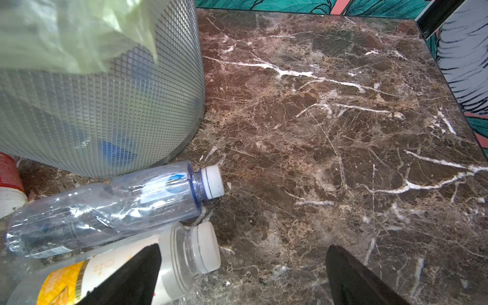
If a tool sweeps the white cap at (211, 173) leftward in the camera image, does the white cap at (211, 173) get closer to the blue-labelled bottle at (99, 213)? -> yes
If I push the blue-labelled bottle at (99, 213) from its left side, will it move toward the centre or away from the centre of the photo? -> toward the centre
